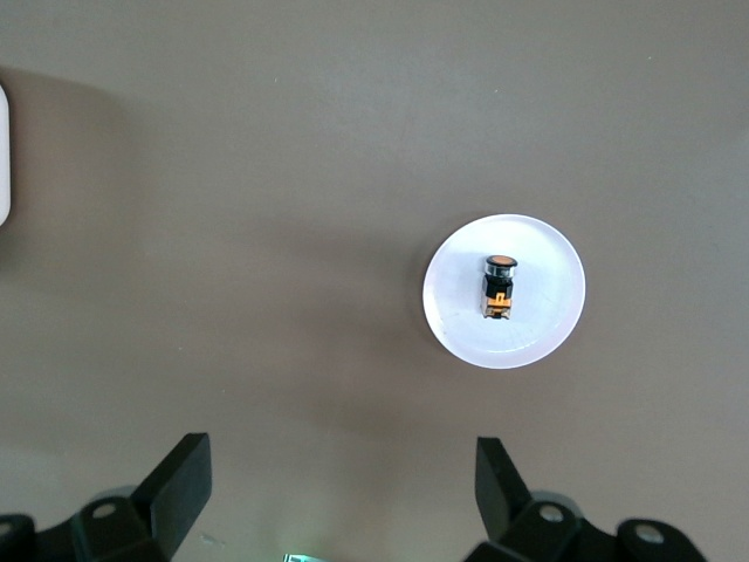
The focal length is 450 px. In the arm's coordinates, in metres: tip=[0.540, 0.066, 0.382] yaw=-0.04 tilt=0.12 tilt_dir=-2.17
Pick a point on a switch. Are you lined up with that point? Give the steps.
Switch: at (500, 285)
Where the gripper would land: (386, 261)
Error right in the picture ≈ 0.127 m
Error up in the picture ≈ -0.019 m
Picture right, in the arm's axes = (cos(yaw), sin(yaw)) = (cos(-0.04), sin(-0.04)) = (0.999, -0.040)
Picture up, in the arm's axes = (-sin(yaw), cos(yaw)) = (0.040, 0.999)
Move = error right · picture right + error up · picture up = 0.127 · (0.999, -0.040) + (-0.019) · (0.040, 0.999) = (0.126, -0.024) m
Target = tip + move = (0.540, 0.066) + (0.126, -0.024) = (0.666, 0.042) m
Distance to move = √(0.126² + (-0.024)²) = 0.128 m
Lined up (within 0.02 m)? 0.128 ≥ 0.02, so no
